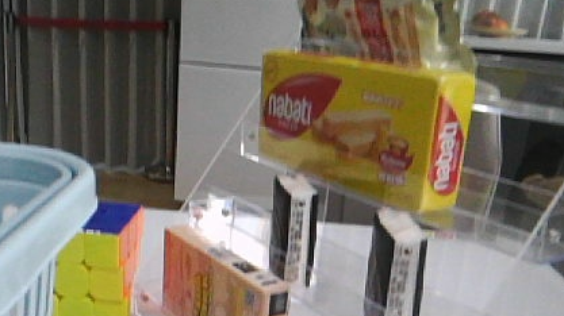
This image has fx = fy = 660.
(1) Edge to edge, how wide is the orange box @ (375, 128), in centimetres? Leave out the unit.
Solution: 9.3
